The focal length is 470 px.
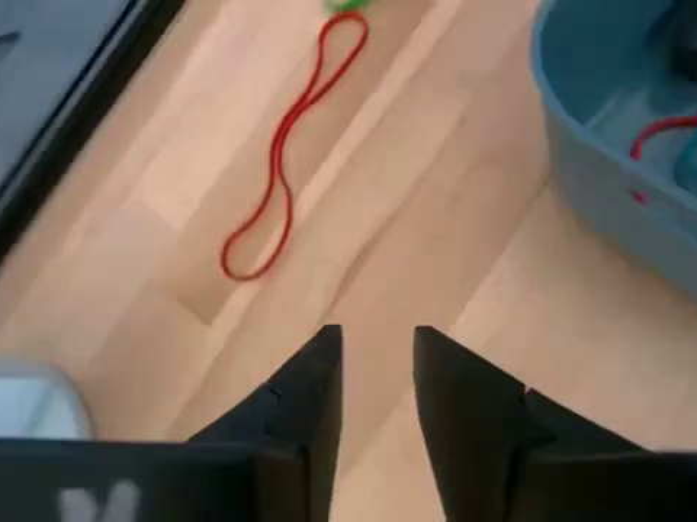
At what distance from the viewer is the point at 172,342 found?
8.98 inches

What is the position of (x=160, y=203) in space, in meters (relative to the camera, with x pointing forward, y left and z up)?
(0.251, 0.103, 0.031)

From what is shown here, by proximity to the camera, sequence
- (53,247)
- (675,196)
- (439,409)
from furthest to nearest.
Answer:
1. (53,247)
2. (675,196)
3. (439,409)

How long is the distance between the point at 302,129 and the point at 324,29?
58 mm

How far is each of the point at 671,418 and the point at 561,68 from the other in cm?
12.6

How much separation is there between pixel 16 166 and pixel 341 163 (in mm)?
196

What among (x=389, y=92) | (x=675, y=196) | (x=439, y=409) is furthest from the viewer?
(x=389, y=92)

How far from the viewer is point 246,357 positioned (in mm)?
216

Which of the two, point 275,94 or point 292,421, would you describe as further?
point 275,94

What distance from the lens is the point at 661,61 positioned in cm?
19.5

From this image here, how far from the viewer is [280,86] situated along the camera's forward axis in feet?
0.816

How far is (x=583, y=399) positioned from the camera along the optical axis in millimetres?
178

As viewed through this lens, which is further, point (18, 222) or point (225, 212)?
point (18, 222)

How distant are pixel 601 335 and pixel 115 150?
0.266m

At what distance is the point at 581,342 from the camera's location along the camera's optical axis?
0.182 m

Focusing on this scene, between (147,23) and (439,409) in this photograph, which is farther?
(147,23)

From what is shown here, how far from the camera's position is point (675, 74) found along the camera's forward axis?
193 millimetres

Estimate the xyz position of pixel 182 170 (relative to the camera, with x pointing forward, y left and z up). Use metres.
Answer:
(0.253, 0.091, 0.050)

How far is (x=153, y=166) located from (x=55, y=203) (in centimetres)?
7.0

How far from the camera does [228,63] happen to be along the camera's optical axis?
26.2 centimetres

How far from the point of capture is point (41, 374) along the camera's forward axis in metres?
0.234

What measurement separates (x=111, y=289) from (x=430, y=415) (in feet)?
0.695

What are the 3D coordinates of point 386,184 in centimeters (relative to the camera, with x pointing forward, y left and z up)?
(21.9, -1.7, 3.5)
